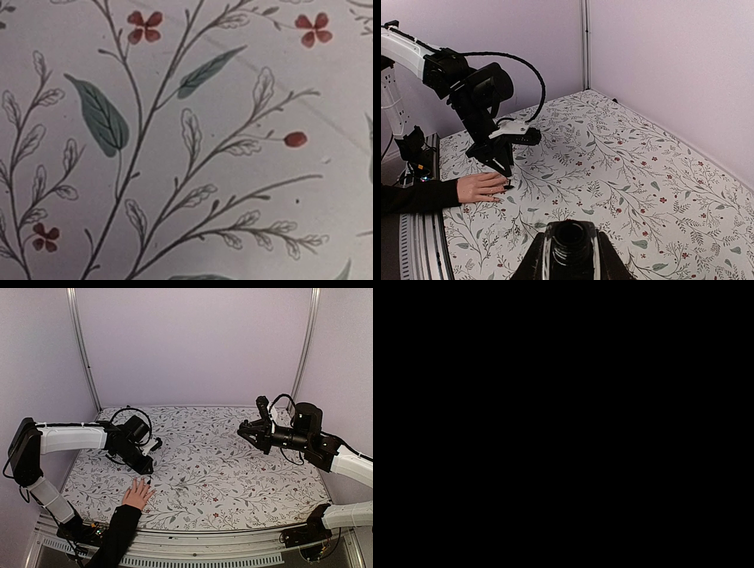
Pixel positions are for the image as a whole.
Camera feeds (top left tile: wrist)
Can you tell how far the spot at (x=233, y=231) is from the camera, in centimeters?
approx. 14.4 centimeters
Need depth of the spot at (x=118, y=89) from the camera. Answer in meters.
approx. 0.147 meters
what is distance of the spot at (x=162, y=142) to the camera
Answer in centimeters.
approx. 14.6 centimeters
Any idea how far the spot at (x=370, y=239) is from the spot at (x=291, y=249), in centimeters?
approx. 3.2 centimeters
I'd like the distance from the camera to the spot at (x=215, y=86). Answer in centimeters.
approx. 14.5 centimeters
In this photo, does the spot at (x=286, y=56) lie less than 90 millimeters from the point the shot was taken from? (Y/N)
N
